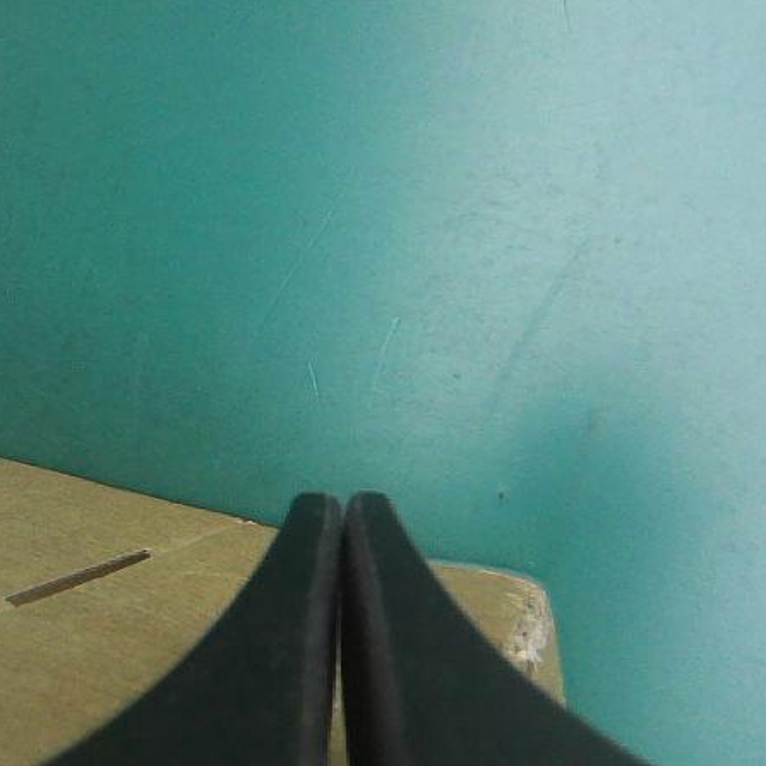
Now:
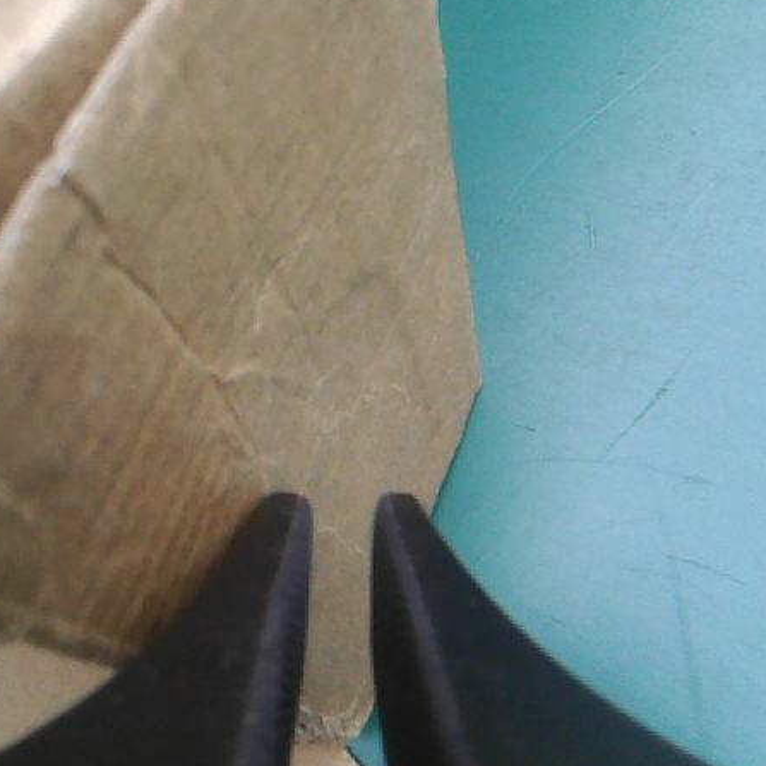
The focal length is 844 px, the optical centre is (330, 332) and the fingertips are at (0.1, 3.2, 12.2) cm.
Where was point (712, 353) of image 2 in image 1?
[423, 472]
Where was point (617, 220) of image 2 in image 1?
[331, 370]
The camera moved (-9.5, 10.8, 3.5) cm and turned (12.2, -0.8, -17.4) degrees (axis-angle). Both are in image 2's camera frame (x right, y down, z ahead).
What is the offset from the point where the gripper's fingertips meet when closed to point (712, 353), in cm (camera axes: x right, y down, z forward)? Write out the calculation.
In image 1: (423, 472)
Lens distortion: small
With the camera's turn undone = (423, 472) rotated by (-12.2, 0.8, 17.4) degrees = (364, 689)
Parallax in x = 364 - 712 = -348 px
Pixels from centre = 364 - 330 = 34 px
Depth = (focal length * move right - pixels from centre * move ahead) / parallax = (844 * (-9.5) - 34 * 3.5) / (-348) = (-8018 - 119) / (-348) = -8137 / (-348) = 23.4 cm
Right of the camera = (x - centre x) * depth / focal length = (712 - 330) * 23.4 / 844 = 10.6 cm
Down from the camera = (y - centre y) * depth / focal length = (353 - 332) * 23.4 / 844 = 0.6 cm
Offset = (right, down, depth) - fingertips = (10.6, 0.6, 23.4) - (0.1, 3.2, 12.2) = (10.5, -2.6, 11.2) cm
If I closed now, would that point be between the fingertips? no
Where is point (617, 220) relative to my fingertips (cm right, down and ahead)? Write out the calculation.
In image 1: (331, 370)
Lens distortion: small
With the camera's turn undone = (331, 370) rotated by (-12.2, 0.8, 17.4) degrees = (303, 552)
Parallax in y = 552 - 220 = 332 px
Pixels from centre = 552 - 332 = 220 px
Depth = (focal length * move down - pixels from centre * move ahead) / parallax = (844 * 10.8 - 220 * 3.5) / 332 = (9115.2 - 770) / 332 = 8345.2 / 332 = 25.1 cm
Right of the camera = (x - centre x) * depth / focal length = (617 - 330) * 25.1 / 844 = 8.5 cm
Down from the camera = (y - centre y) * depth / focal length = (220 - 332) * 25.1 / 844 = -3.3 cm
Offset = (right, down, depth) - fingertips = (8.5, -3.3, 25.1) - (0.1, 3.2, 12.2) = (8.4, -6.5, 12.9) cm
If I closed now, would that point be between the fingertips? no
